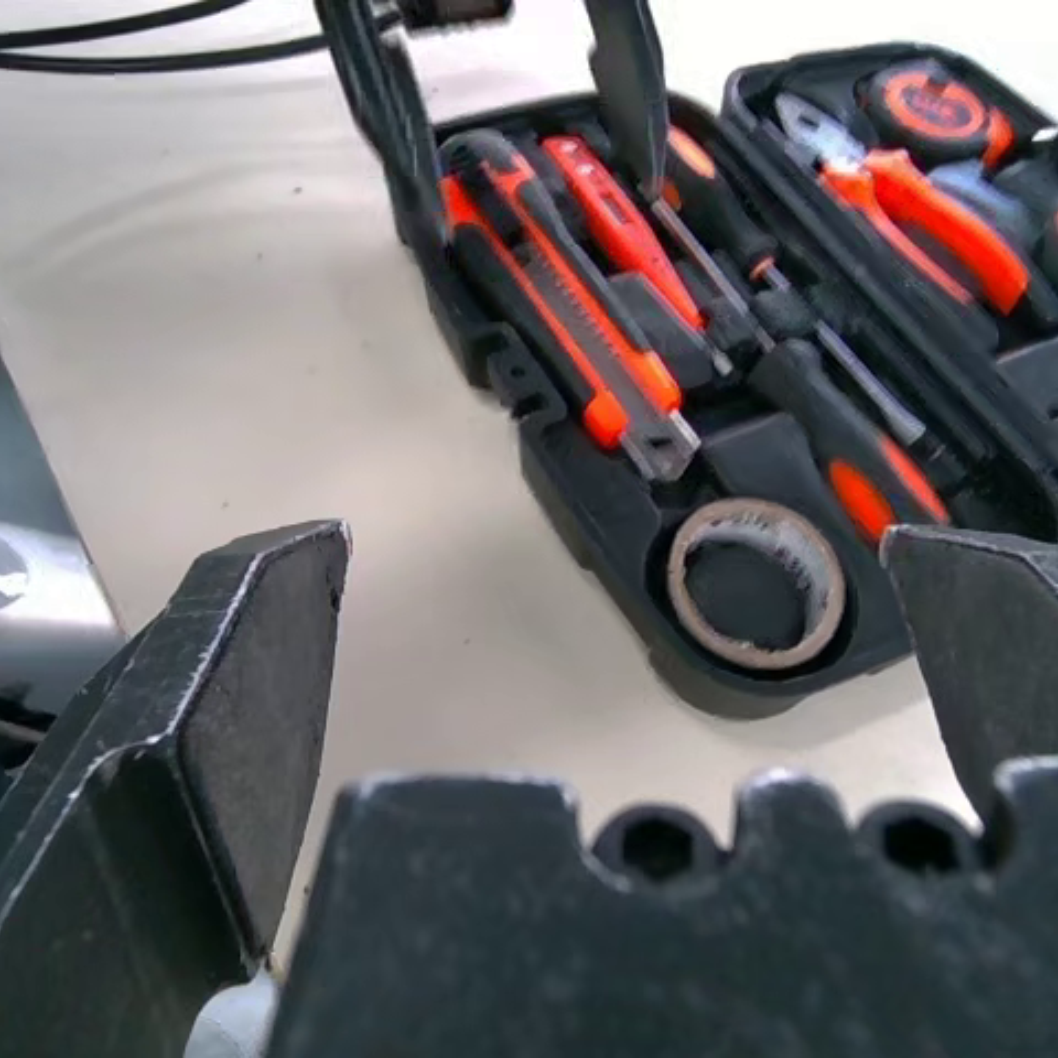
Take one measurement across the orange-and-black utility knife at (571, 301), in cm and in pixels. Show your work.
Physical size ≈ 3.3 cm
Edges: (523, 334), (604, 280)
Apparent size = √((604 - 523)² + (334 - 280)²) = 97 px
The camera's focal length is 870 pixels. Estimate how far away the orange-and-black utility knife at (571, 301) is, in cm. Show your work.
Distance from the camera = focal length × physical size / apparent size = 870 × 3.3 / 97 = 29.6 cm
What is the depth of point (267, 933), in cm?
7.0
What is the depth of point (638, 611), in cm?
22.9
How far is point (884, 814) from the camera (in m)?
0.054
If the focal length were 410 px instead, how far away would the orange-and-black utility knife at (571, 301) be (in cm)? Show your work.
Distance from the camera = focal length × physical size / apparent size = 410 × 3.3 / 97 = 13.9 cm
